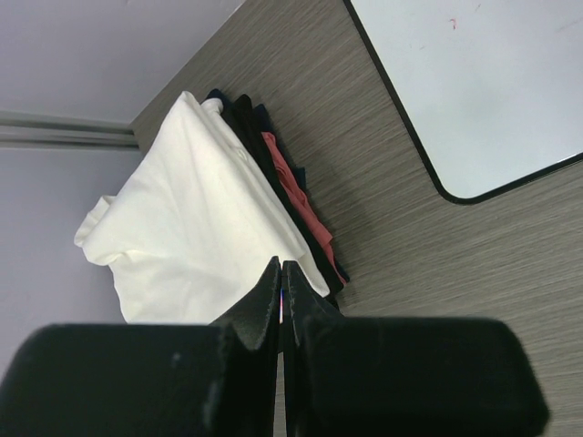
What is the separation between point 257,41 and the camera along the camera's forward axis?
0.385 metres

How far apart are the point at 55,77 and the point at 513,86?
17.47 inches

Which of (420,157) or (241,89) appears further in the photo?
(241,89)

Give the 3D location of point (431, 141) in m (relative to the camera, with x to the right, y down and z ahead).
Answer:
(0.117, -0.067, 0.300)

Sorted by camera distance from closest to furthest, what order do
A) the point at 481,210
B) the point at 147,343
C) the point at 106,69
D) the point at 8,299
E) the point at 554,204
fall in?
1. the point at 147,343
2. the point at 554,204
3. the point at 481,210
4. the point at 8,299
5. the point at 106,69

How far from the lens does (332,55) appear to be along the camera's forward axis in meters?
0.341

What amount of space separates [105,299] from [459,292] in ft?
1.274

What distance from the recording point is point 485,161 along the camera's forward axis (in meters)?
0.280

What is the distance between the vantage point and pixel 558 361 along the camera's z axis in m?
0.274

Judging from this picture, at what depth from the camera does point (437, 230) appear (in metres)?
0.310

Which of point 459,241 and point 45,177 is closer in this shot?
point 459,241

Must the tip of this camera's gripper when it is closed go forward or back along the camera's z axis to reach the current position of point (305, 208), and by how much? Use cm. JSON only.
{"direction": "forward", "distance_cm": 20.2}

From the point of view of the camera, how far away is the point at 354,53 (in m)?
0.329

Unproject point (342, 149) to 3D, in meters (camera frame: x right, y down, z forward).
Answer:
(0.049, -0.069, 0.348)

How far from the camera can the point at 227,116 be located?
1.097ft

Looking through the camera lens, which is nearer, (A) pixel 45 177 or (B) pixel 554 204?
(B) pixel 554 204

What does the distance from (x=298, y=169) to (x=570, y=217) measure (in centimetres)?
23.5

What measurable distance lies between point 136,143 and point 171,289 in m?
0.262

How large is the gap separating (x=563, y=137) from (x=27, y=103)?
0.522 meters

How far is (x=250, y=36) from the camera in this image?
389 millimetres

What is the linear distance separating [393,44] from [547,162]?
15.6 cm

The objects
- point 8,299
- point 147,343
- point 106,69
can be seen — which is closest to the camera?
point 147,343

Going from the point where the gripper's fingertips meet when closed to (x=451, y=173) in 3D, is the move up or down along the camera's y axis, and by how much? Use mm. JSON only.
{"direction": "up", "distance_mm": 57}

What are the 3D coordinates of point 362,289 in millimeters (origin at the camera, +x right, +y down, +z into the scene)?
(69, 68, 356)

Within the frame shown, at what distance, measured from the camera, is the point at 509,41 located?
26.1 cm

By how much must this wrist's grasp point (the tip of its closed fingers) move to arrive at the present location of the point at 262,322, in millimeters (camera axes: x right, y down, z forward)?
(-3, 5, -67)

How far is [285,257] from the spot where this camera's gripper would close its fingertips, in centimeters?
13.6
